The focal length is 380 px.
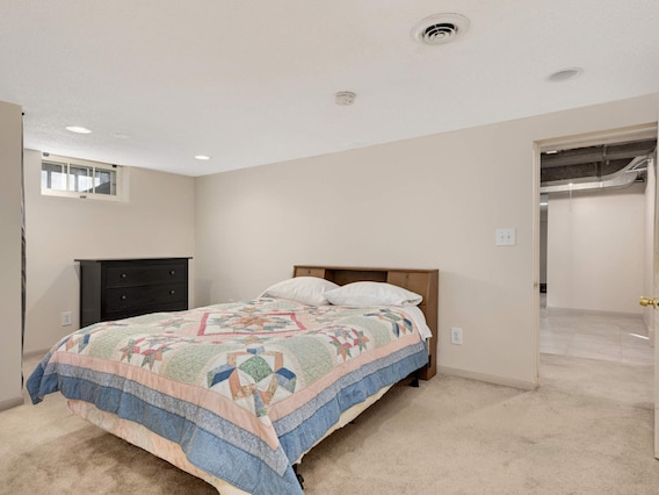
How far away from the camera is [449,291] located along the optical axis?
11.0 ft

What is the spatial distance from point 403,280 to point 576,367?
72.9 inches

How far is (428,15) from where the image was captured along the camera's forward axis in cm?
165

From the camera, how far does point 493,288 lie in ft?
10.3

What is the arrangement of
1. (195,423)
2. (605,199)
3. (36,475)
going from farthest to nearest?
(605,199), (36,475), (195,423)

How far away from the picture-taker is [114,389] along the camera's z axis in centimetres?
188

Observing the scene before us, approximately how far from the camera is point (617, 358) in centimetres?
390

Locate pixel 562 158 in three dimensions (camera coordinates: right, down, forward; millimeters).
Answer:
(2821, -1076, 4694)

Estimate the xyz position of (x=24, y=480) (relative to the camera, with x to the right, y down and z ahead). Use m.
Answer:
(-1.43, 1.09, 1.79)

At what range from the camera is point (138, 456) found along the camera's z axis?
201 centimetres

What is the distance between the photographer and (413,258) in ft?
11.6

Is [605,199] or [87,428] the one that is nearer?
[87,428]

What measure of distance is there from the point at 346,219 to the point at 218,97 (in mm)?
1831

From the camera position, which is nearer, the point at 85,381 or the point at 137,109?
the point at 85,381

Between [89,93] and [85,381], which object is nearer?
[85,381]

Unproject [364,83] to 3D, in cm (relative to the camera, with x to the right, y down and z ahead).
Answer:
(21, -99, 232)

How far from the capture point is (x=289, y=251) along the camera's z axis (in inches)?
174

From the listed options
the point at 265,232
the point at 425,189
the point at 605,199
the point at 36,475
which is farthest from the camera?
the point at 605,199

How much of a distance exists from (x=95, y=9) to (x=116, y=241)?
3.39 m

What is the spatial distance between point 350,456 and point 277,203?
3.04 meters

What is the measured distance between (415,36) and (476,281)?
2067mm

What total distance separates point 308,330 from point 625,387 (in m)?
2.66

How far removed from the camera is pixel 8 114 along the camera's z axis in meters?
2.65
